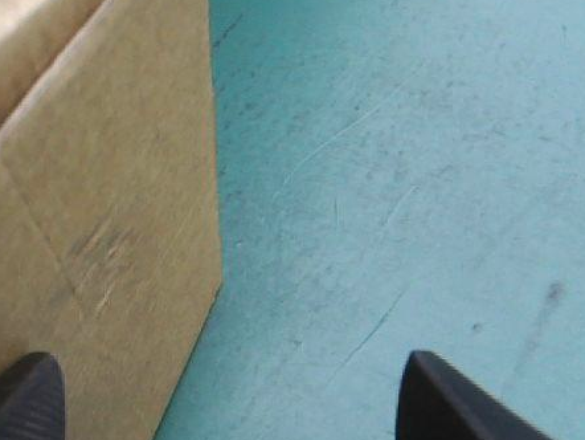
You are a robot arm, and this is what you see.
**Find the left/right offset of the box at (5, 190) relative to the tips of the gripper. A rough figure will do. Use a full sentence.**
Taken left-right from the claw, the box at (5, 190) is located 0.03 m to the left.

